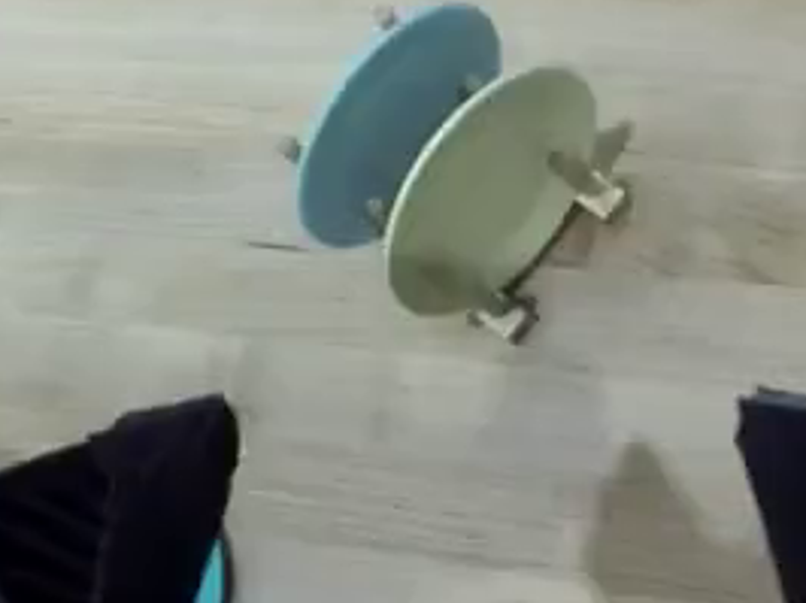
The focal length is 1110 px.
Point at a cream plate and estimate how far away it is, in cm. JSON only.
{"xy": [483, 189], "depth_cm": 43.5}
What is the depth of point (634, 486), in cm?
47.4
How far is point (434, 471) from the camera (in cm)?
49.7
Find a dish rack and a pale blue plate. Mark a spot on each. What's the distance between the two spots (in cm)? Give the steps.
Dish rack: at (528, 268), depth ≈ 49.2 cm
Pale blue plate: at (380, 116), depth ≈ 42.1 cm
Difference across the image ≈ 8.0 cm
Depth difference = 49.2 - 42.1 = 7.1 cm
Total distance = sqrt(difference across the image^2 + depth difference^2) = sqrt(8.0^2 + 7.1^2) = 10.7 cm
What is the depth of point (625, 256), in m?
0.492
